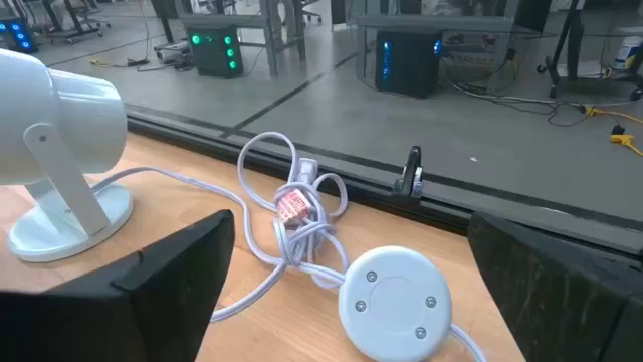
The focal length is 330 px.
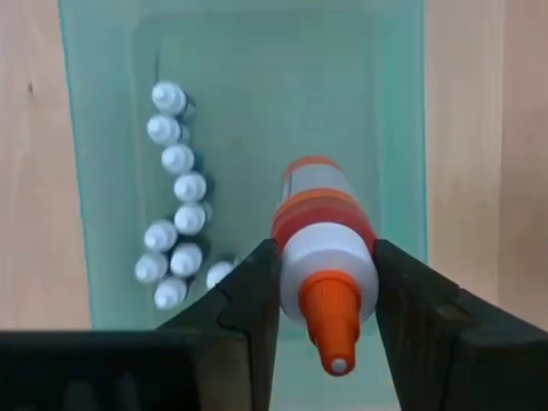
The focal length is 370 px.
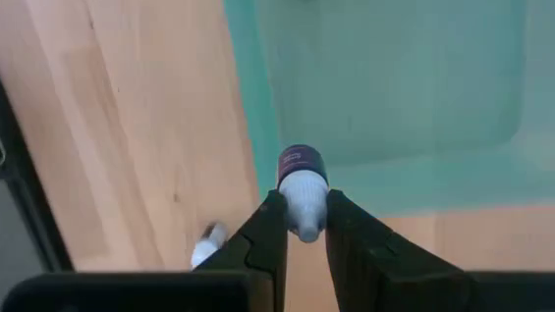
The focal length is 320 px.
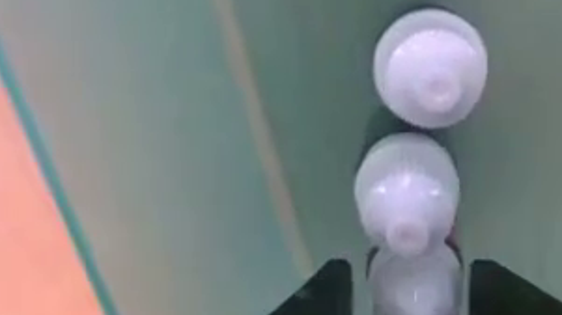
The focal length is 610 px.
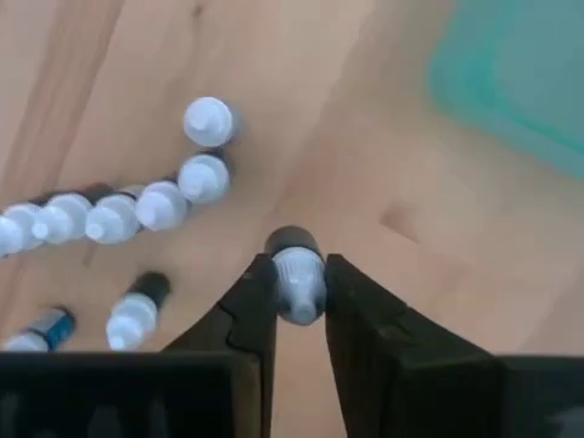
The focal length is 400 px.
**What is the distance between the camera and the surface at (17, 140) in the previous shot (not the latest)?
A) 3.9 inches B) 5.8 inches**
B) 5.8 inches

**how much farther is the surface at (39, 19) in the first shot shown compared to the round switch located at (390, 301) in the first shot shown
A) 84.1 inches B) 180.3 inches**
B) 180.3 inches

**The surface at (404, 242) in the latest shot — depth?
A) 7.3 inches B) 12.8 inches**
A) 7.3 inches

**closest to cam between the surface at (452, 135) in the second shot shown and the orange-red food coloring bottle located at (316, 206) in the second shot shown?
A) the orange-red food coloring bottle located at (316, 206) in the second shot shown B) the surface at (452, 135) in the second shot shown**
A) the orange-red food coloring bottle located at (316, 206) in the second shot shown

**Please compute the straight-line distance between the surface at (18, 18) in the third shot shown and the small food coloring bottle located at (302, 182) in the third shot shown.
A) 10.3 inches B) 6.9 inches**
A) 10.3 inches

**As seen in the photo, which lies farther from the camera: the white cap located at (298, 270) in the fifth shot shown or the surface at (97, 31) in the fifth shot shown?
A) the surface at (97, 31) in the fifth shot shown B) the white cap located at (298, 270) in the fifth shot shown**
A) the surface at (97, 31) in the fifth shot shown

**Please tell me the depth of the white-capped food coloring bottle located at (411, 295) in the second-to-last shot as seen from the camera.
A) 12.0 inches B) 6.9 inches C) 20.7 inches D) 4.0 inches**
D) 4.0 inches

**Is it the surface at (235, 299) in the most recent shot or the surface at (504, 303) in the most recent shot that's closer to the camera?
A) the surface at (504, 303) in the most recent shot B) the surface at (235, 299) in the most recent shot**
B) the surface at (235, 299) in the most recent shot

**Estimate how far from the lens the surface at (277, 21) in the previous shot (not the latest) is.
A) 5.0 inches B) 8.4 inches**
A) 5.0 inches

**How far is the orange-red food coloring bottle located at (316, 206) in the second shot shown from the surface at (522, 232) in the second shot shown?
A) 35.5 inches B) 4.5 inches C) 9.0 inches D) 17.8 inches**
C) 9.0 inches

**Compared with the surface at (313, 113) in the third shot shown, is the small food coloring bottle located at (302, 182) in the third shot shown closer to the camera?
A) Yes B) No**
A) Yes

